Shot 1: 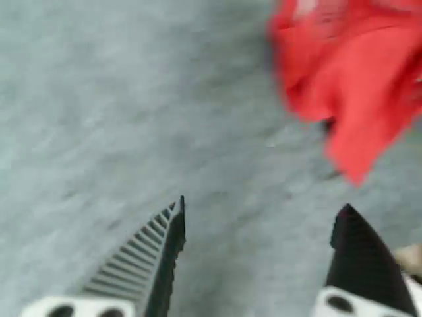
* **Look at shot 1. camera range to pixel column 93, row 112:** 19 centimetres.
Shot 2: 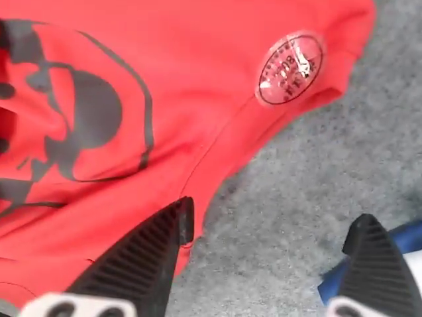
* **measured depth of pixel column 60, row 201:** 18 centimetres.
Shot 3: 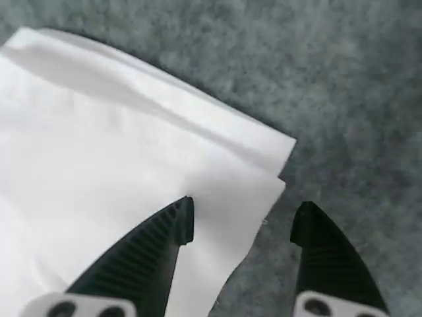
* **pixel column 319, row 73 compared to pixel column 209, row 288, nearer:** Pixel column 319, row 73.
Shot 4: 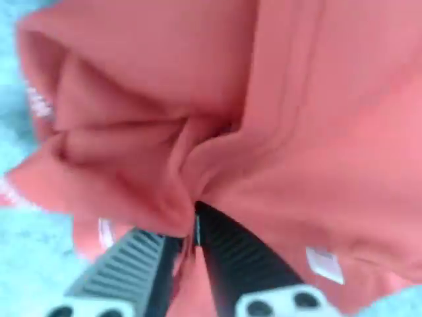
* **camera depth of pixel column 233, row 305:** 8 centimetres.
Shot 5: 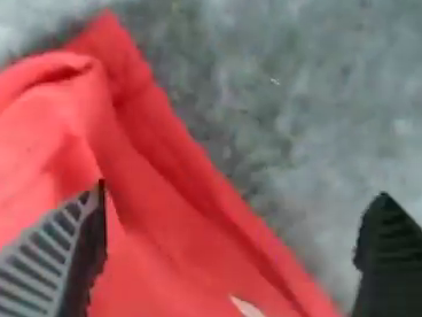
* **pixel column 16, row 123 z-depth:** 14 centimetres.
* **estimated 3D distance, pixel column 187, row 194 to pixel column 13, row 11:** 8 centimetres.
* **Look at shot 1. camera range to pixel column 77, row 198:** 21 centimetres.
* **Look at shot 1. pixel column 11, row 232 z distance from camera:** 22 centimetres.
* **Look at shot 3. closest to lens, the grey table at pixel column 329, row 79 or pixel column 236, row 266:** The grey table at pixel column 329, row 79.
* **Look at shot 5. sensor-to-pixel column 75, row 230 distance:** 11 centimetres.
